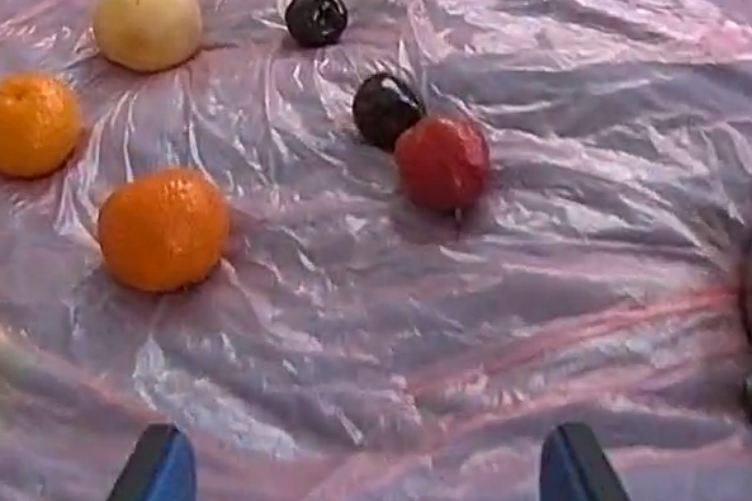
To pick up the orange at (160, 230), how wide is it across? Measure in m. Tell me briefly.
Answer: In reality, the orange at (160, 230) is 0.046 m wide.
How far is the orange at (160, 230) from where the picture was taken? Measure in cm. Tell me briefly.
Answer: The camera sees the orange at (160, 230) at a depth of 25.1 cm.
